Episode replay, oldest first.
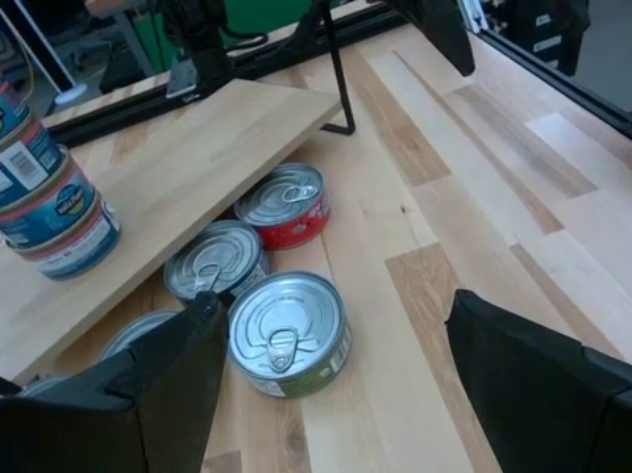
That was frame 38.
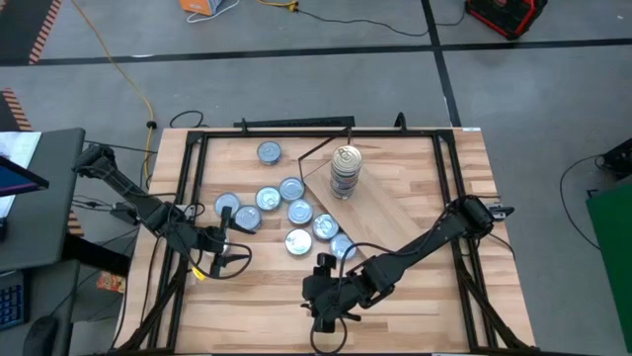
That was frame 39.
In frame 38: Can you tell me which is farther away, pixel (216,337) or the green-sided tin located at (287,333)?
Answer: The green-sided tin located at (287,333) sits farther back.
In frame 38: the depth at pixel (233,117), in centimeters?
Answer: Maybe 50 centimeters.
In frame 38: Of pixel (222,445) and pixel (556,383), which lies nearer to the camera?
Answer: Pixel (556,383).
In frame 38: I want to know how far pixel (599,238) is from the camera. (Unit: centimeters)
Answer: The depth is 31 centimeters.
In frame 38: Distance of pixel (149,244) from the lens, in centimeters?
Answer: 37 centimeters from the camera.
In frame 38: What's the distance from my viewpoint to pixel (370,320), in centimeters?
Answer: Looks like 31 centimeters.
